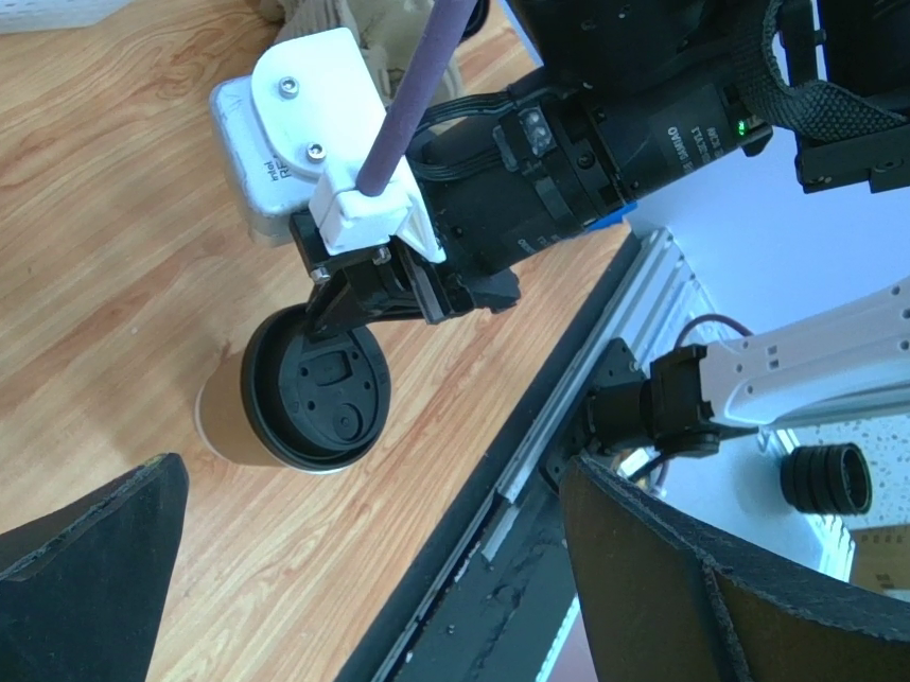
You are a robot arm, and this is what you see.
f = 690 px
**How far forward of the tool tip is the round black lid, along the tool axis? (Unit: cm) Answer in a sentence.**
Along the tool axis, the round black lid sits beyond the tool tip by 14.6 cm.

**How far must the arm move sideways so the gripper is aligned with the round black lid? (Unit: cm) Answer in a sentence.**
The side offset from the fingertips to the round black lid works out to 3.0 cm left.

